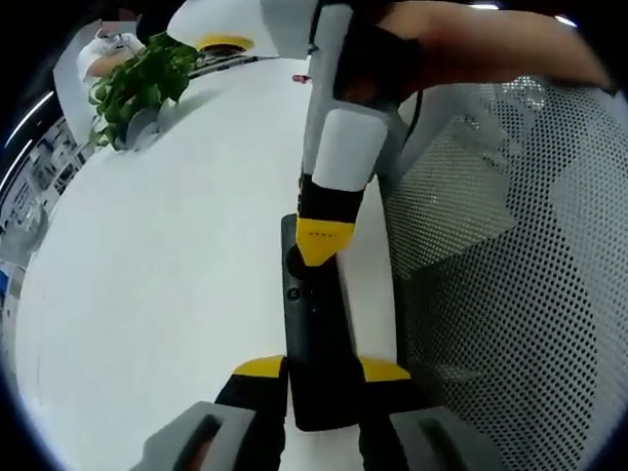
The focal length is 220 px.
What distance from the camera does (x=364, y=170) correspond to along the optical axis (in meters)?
0.072

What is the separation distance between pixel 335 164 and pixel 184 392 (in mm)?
173

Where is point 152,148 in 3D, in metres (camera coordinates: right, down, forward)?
(-0.347, -0.193, 0.342)

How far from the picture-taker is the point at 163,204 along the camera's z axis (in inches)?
8.73

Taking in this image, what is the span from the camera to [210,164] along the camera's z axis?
0.260 metres

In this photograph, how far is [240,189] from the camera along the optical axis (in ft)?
0.728

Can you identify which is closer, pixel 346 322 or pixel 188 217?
pixel 346 322

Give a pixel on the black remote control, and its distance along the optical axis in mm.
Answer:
(317, 334), 110 mm

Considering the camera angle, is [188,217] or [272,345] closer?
[272,345]

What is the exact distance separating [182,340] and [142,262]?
10.4cm

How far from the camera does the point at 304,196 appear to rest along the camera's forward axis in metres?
0.088

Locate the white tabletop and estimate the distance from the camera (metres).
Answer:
(159, 242), 0.186 metres

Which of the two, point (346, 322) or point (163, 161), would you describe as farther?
point (163, 161)

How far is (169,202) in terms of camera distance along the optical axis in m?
0.222

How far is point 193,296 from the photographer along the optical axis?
15.1 cm

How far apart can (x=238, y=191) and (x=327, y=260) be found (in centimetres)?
13.6

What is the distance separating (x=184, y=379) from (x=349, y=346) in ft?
0.405

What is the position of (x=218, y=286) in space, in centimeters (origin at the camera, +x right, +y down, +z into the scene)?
(-7.6, 3.9, 15.6)

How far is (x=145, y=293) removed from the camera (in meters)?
0.152
